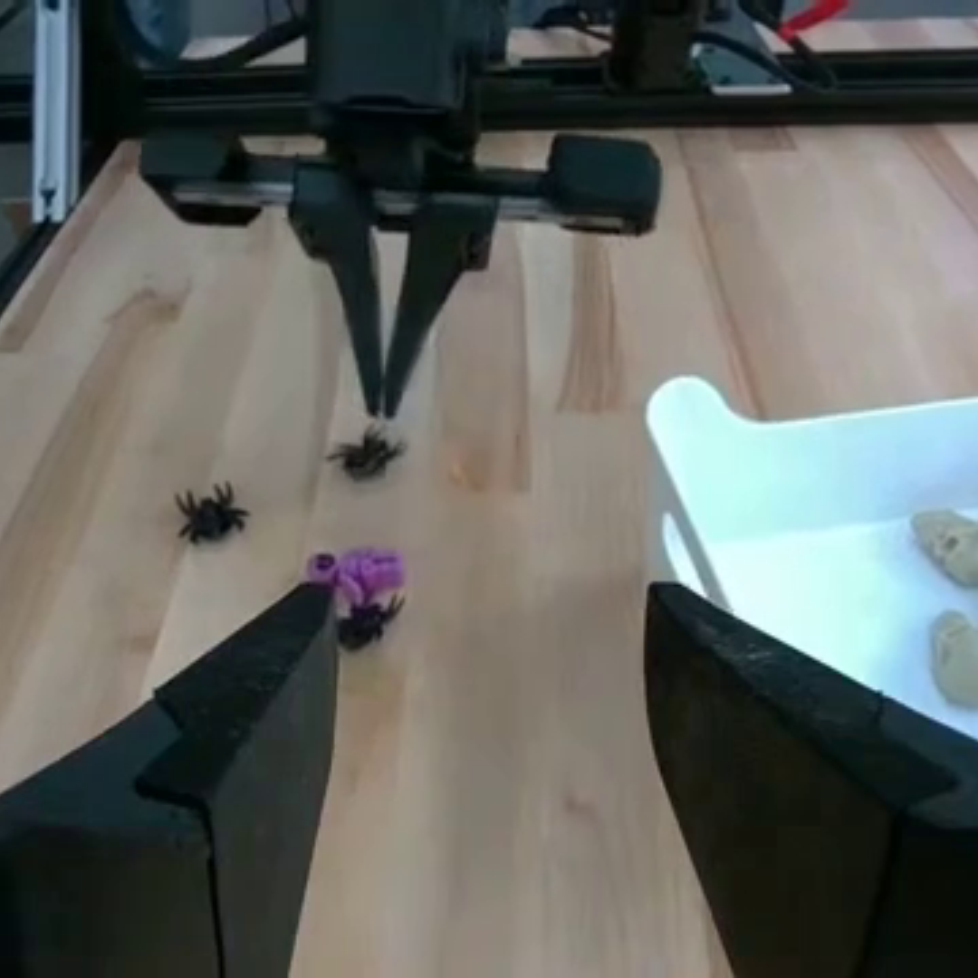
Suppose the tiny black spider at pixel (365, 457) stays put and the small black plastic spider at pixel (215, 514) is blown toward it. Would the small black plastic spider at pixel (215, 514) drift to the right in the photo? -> yes
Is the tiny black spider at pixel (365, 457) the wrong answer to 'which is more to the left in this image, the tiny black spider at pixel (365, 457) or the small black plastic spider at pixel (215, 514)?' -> yes
